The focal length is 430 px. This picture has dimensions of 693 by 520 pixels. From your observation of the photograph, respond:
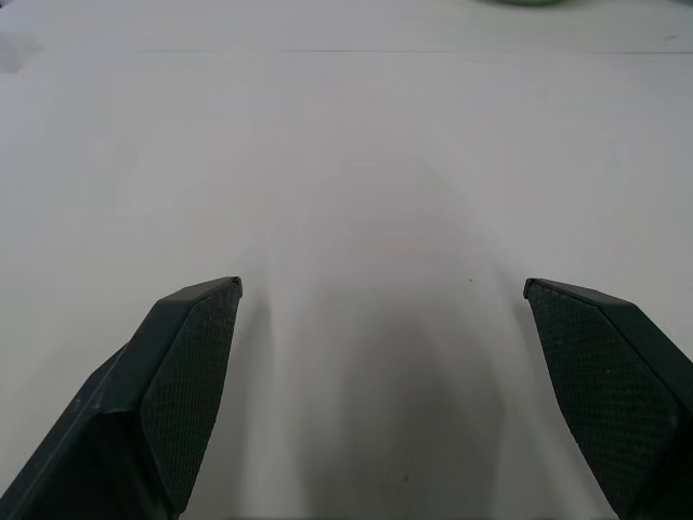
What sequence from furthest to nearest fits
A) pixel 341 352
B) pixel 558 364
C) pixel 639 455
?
pixel 341 352 > pixel 558 364 > pixel 639 455

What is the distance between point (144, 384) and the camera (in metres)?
0.060

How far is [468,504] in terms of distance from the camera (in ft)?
0.305

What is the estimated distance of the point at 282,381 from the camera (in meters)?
0.111

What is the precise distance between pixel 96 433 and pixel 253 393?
0.055 metres

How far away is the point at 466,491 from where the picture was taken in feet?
0.310

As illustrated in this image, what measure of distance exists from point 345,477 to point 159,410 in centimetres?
5.3

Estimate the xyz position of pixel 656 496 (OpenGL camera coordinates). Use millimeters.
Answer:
(45, -34, -61)

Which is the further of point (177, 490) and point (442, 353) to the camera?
point (442, 353)

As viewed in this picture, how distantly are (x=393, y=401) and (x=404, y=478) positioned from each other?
0.059 feet

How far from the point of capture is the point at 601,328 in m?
0.073

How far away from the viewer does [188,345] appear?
0.232 ft

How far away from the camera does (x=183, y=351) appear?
0.069m

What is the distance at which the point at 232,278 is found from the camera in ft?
0.319

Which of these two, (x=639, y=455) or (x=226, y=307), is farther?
(x=226, y=307)

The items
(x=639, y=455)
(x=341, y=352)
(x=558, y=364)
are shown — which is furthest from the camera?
(x=341, y=352)

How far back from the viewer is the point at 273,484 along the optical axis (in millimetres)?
97

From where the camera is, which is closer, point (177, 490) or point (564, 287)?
point (177, 490)

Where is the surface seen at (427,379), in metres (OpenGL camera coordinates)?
(0.021, -0.031, -0.111)

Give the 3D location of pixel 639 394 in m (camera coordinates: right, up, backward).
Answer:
(0.044, -0.020, -0.063)

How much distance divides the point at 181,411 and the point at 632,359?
0.233 feet

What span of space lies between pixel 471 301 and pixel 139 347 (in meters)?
0.091
